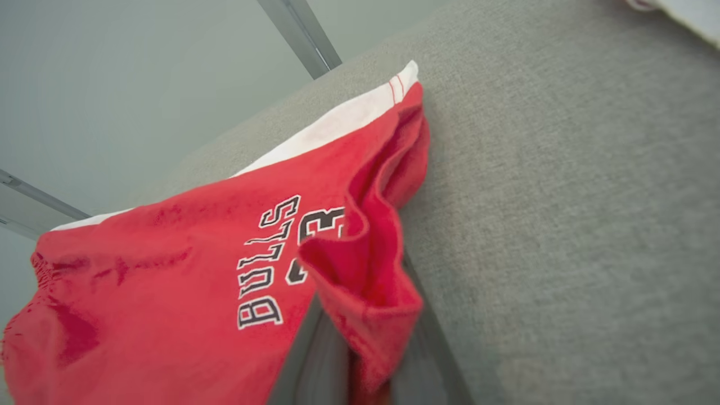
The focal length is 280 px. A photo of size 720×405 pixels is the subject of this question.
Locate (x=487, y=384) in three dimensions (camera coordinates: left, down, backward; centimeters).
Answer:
(-3.5, 5.1, -7.7)

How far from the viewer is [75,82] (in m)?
0.59

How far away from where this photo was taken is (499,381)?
0.08 m

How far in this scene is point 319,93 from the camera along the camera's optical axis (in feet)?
0.82

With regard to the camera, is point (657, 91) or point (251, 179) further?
point (251, 179)

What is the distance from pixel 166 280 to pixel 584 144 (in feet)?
0.69

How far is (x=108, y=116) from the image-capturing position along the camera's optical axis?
2.143ft

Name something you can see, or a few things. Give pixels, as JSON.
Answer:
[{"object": "pinched hem", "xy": [365, 281]}]

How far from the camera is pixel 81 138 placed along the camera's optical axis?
70.2cm

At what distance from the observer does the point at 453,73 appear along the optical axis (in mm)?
163

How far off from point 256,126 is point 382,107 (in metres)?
0.17

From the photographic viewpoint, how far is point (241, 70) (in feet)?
1.89

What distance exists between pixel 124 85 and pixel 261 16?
0.36 metres

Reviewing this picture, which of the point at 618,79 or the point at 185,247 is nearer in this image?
the point at 618,79

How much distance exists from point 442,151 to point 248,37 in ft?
1.84

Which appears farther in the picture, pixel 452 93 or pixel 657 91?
pixel 452 93

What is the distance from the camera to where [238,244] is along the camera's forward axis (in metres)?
0.14

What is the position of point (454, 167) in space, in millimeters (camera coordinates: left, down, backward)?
(-41, -15, -122)
